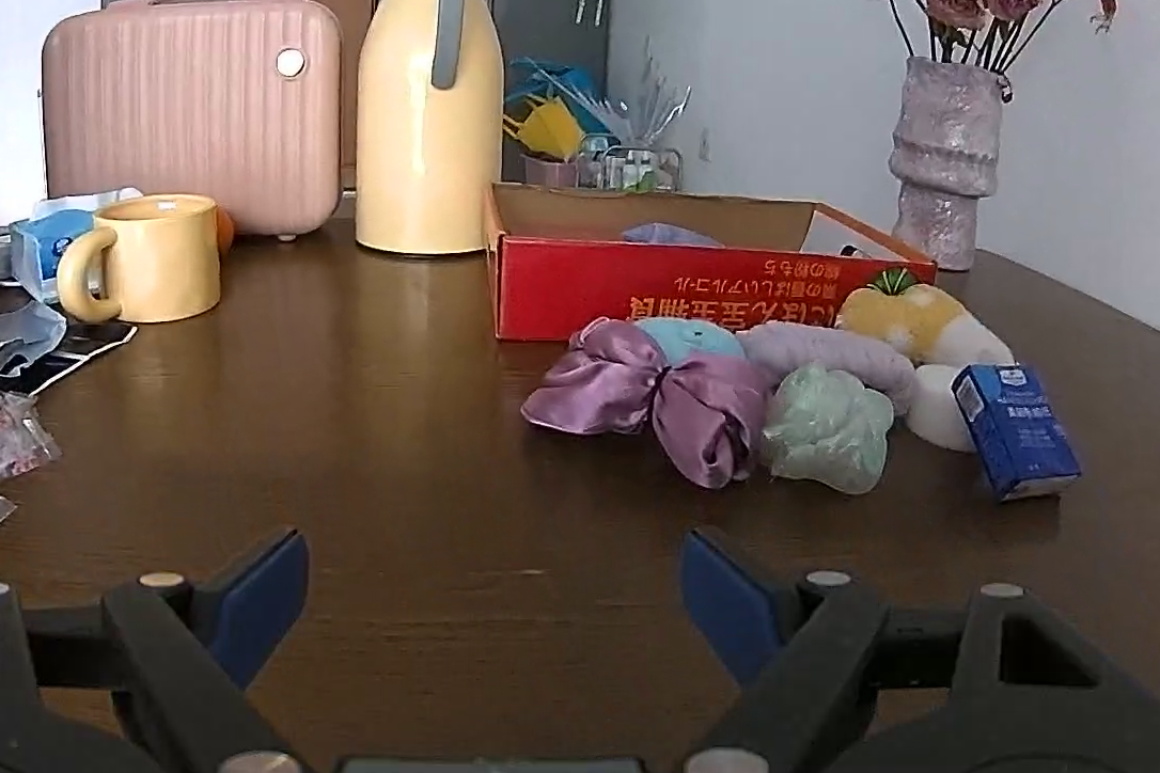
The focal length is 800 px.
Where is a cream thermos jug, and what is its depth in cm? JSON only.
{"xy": [427, 147], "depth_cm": 70.0}
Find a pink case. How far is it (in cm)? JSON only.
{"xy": [167, 90], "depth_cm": 68.4}
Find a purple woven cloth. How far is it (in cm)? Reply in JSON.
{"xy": [706, 407], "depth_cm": 35.8}
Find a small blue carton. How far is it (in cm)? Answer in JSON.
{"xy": [1027, 456], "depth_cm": 33.8}
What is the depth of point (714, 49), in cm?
210.3
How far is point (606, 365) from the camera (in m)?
0.39
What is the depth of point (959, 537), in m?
0.32
